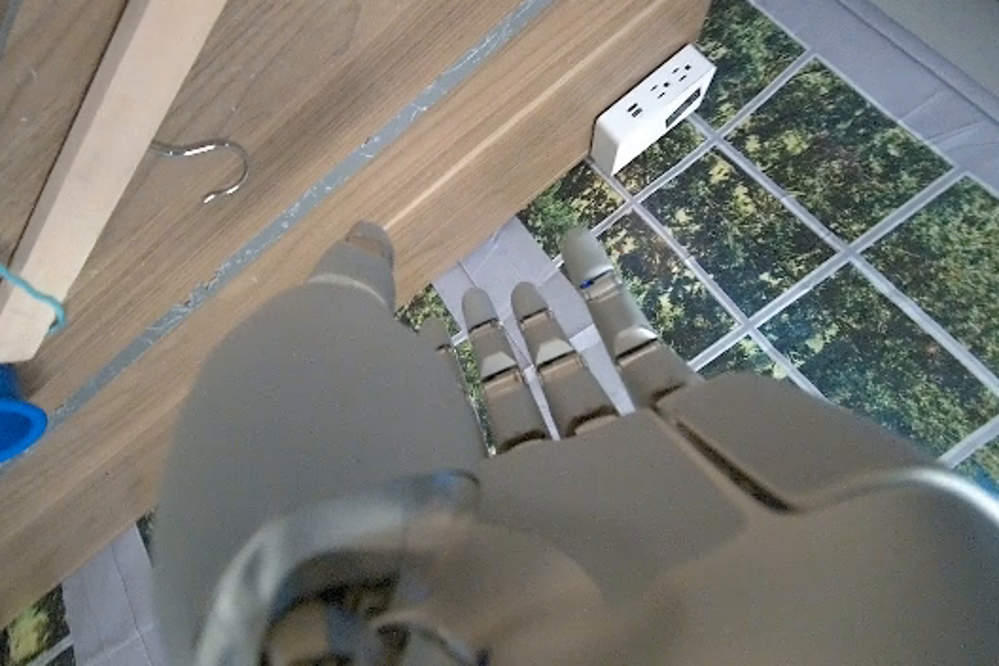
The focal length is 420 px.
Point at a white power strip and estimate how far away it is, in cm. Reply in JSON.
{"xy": [665, 97], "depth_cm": 50.1}
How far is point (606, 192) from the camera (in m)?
0.578
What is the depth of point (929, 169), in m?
0.472
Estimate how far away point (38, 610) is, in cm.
65.6
